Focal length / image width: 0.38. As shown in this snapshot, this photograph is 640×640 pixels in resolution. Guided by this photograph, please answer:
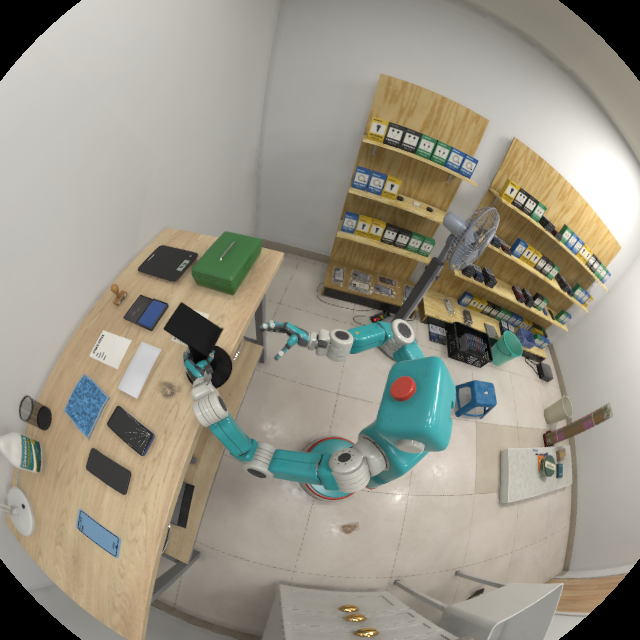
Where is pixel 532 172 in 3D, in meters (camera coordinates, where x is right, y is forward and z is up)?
(1.580, 1.039, 1.096)

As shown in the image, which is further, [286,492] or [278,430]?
[278,430]

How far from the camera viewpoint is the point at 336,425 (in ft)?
4.635

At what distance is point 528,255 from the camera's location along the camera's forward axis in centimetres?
140.3

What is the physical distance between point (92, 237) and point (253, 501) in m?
1.461

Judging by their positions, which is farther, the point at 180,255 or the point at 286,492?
the point at 286,492

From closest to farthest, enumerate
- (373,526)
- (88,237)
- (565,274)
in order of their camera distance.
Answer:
1. (88,237)
2. (373,526)
3. (565,274)

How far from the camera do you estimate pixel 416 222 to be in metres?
1.702

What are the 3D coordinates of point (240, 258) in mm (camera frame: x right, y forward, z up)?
(-267, 760, 206)

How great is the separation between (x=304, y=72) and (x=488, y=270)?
84.85 inches

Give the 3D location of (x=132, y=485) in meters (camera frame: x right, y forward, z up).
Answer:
(-0.462, 0.362, -0.407)

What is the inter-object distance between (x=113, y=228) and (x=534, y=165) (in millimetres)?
2511

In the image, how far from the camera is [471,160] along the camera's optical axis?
1070 millimetres

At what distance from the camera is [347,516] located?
106.7 cm

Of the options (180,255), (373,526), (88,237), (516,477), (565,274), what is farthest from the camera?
(565,274)

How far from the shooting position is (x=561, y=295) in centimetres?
169.4

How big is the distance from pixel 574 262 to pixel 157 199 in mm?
3303

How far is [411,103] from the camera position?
39.53 inches

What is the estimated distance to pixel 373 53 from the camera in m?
0.818

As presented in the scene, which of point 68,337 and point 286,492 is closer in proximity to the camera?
point 68,337

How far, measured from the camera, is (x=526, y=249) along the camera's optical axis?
54.06 inches

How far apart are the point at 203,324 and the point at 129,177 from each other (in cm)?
73.7

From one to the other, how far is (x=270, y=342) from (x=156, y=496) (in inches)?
52.95
